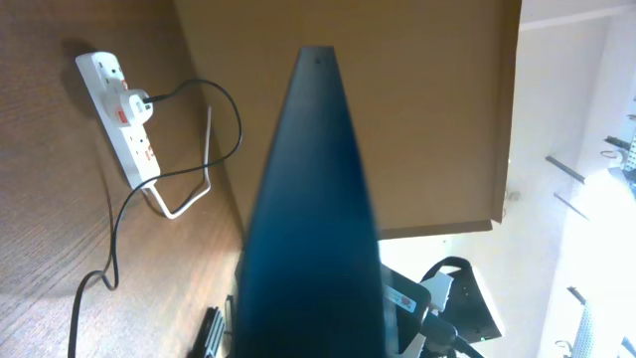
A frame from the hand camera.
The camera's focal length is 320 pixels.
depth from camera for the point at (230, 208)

95.2cm

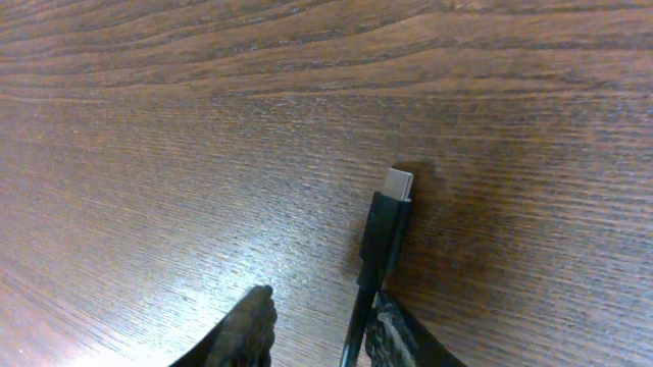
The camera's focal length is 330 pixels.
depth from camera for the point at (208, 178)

13.4cm

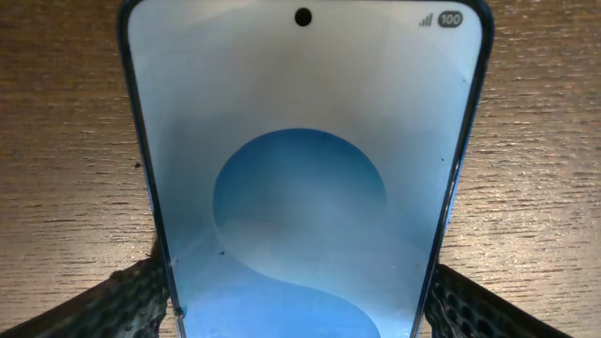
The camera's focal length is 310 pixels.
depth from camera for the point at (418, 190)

7.4cm

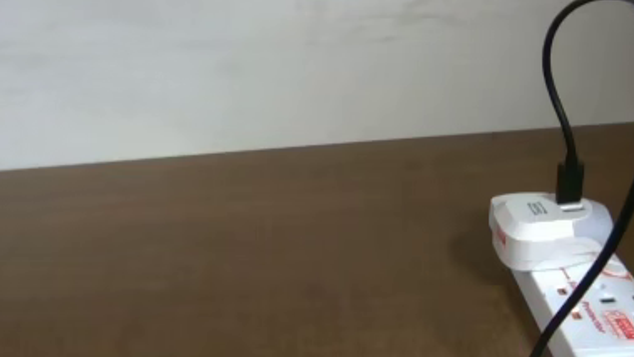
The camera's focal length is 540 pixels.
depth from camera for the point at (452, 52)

58.9cm

